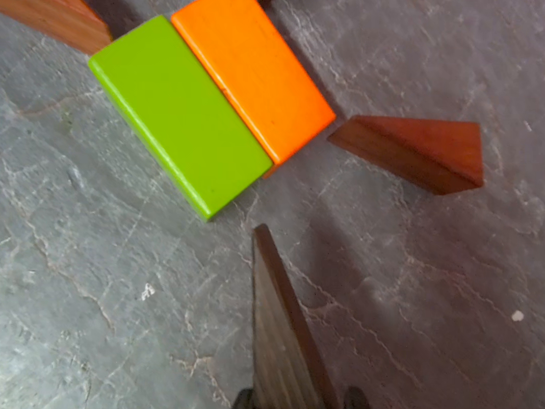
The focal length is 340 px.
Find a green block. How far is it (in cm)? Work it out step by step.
Location: (162, 89)
Opposite edges: (144, 142), (218, 88)
Apparent size = √((218 - 144)² + (142 - 88)²) = 92 px
True size ≈ 3.0 cm
Distance = focal length × true size / apparent size = 340 × 3.0 / 92 = 11.1 cm
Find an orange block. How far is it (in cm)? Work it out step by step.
Location: (230, 34)
Opposite edges: (223, 92), (287, 46)
Apparent size = √((287 - 223)² + (92 - 46)²) = 79 px
True size ≈ 2.9 cm
Distance = focal length × true size / apparent size = 340 × 2.9 / 79 = 12.5 cm
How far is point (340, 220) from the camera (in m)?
0.159
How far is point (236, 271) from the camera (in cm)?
14.4
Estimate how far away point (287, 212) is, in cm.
15.2
